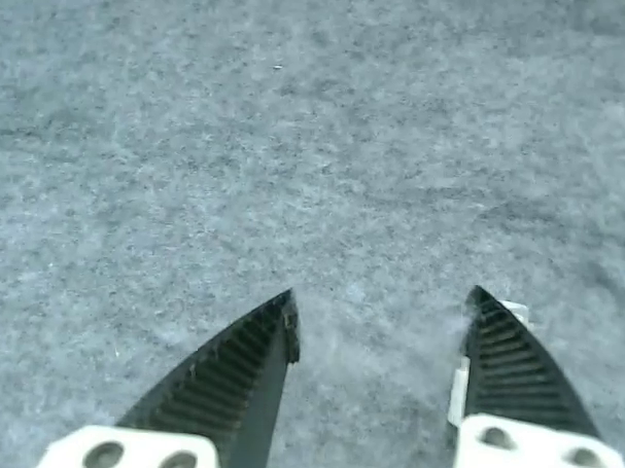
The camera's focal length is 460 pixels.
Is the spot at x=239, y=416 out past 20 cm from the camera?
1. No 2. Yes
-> 1
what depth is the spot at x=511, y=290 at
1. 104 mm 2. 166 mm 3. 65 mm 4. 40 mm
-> 2
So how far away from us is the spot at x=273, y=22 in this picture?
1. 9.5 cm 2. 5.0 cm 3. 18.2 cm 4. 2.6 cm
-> 3
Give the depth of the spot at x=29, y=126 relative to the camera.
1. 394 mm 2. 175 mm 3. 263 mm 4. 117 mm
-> 2
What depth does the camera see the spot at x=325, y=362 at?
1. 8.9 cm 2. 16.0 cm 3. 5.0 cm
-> 2
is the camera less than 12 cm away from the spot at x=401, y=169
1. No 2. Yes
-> 1
